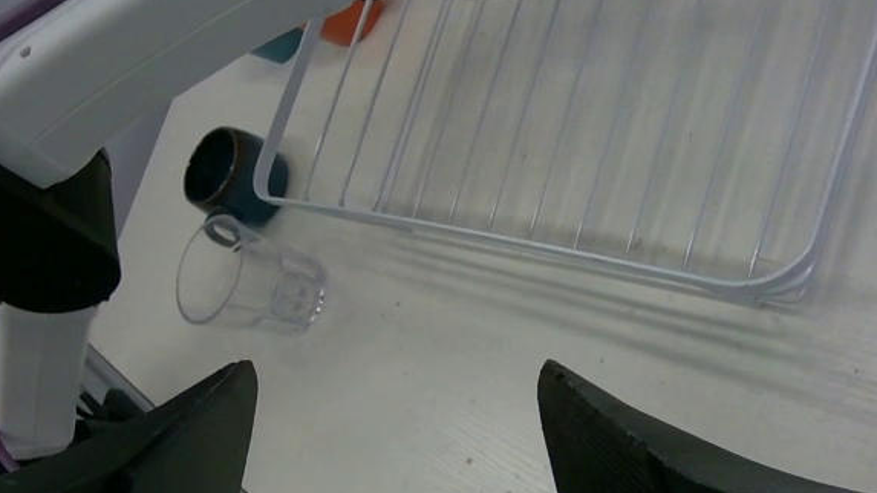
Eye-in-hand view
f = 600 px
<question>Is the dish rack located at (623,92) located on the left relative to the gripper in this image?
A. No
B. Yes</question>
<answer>A</answer>
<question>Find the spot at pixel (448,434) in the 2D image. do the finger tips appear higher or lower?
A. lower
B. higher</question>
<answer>B</answer>
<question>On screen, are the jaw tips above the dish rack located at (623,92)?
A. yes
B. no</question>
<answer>B</answer>
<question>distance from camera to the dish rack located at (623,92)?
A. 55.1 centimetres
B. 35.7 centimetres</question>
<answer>B</answer>
